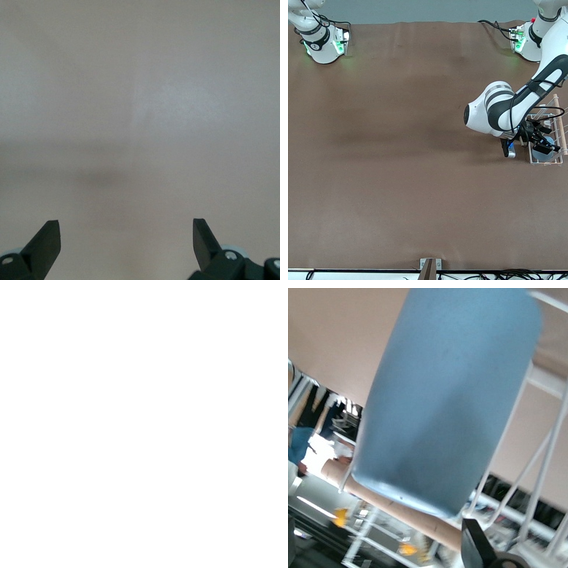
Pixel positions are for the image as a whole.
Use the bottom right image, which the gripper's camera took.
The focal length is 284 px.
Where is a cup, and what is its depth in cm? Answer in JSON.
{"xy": [445, 388], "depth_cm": 11.9}
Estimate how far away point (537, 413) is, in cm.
35.4
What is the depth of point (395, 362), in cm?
13.1
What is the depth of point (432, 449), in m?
0.119
